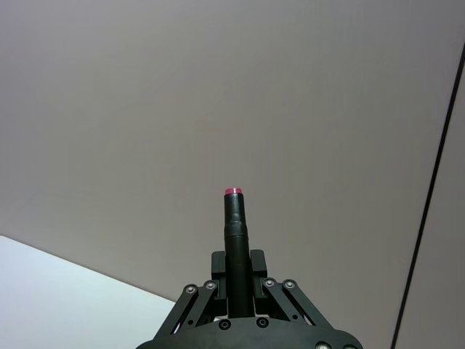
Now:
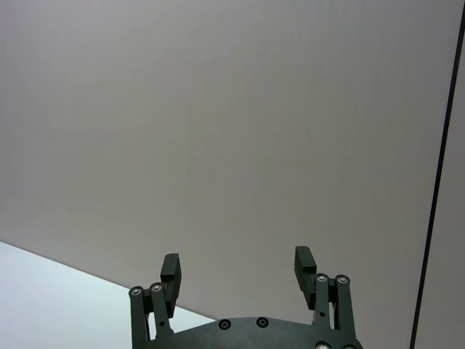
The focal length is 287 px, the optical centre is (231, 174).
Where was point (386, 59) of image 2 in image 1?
[389, 58]
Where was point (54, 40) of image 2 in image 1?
[30, 12]
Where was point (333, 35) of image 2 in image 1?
[335, 27]
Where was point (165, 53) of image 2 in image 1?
[154, 35]
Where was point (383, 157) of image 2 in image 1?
[378, 159]
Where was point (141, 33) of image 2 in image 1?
[127, 11]
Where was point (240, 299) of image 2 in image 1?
hidden
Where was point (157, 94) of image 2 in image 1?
[144, 79]
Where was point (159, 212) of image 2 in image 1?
[146, 204]
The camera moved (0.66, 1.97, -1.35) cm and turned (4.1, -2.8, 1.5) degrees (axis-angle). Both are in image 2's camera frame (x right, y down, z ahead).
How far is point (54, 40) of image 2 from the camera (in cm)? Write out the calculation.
In image 1: (30, 12)
Lens distortion: small
With the camera's turn undone = (30, 12) rotated by (-4.1, 2.8, -1.5) degrees = (53, 47)
Shift in y = 47 − 40 = 7 px, too small to triangulate
Estimated depth ≈ 53.7 cm
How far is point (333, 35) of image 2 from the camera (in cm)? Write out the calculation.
In image 1: (335, 27)
Lens distortion: small
With the camera's turn undone = (335, 27) rotated by (-4.1, 2.8, -1.5) degrees = (344, 47)
Shift in y = 47 − 35 = 12 px
Pixels from centre = 47 − 174 = -127 px
Depth = (focal length × move down − pixels from centre × move ahead) ÷ shift = (287 × 1.97 − (-127) × (-1.35)) ÷ 12 = (565.39 − 171.45) ÷ 12 = 393.94 ÷ 12 = 32.8 cm
